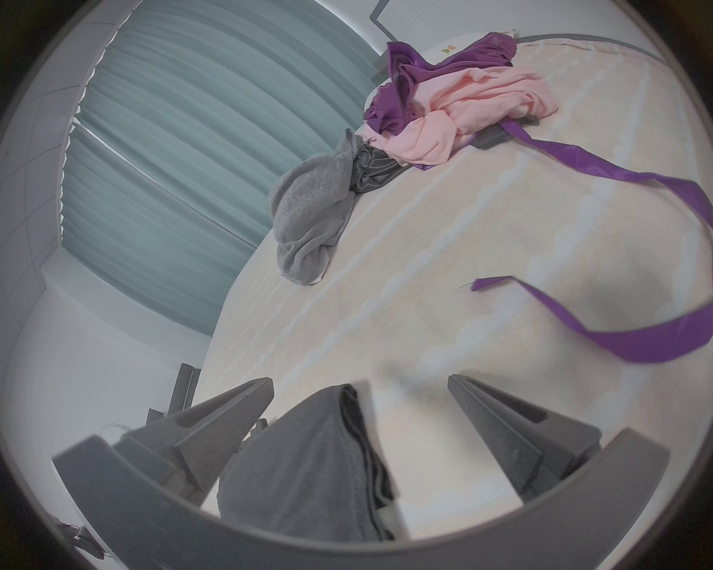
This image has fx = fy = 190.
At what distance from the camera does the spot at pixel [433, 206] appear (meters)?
approx. 0.177 m
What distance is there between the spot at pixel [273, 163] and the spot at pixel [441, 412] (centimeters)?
approx. 152.9 cm
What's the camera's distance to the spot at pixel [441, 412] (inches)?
approx. 3.6 in
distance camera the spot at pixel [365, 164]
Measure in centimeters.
approx. 30.0 cm
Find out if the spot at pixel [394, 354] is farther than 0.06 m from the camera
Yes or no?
yes
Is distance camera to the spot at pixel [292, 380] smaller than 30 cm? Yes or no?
yes
